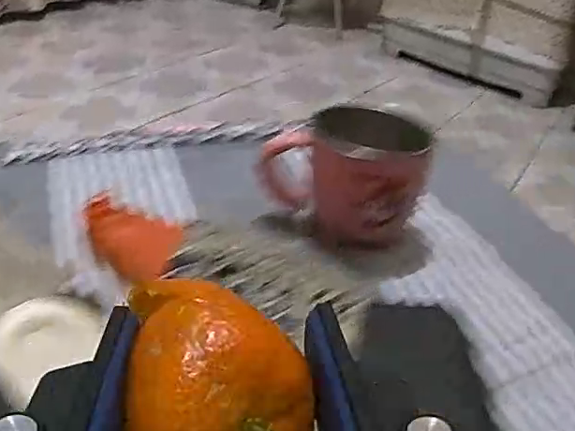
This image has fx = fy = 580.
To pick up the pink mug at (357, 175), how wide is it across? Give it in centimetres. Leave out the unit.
10.2
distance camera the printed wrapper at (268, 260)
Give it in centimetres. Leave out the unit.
27.7
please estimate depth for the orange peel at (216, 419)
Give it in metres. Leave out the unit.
0.089
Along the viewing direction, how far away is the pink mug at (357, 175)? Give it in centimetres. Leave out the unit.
31.9
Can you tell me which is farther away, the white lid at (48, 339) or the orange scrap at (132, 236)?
orange scrap
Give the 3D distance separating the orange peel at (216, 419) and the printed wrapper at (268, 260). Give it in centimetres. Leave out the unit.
19.0
